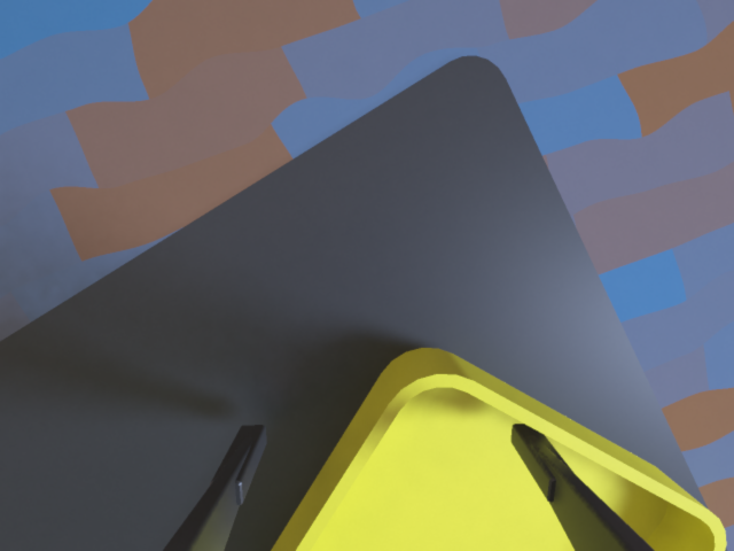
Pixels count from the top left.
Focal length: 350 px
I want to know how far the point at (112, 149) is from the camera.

12.0 cm

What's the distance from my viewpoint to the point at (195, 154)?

12.2 cm

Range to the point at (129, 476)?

14.1 cm

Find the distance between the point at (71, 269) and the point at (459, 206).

14.1 cm

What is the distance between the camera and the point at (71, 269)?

12.6 cm

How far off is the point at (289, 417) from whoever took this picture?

14.1 cm

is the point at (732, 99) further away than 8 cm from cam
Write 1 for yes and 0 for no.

1

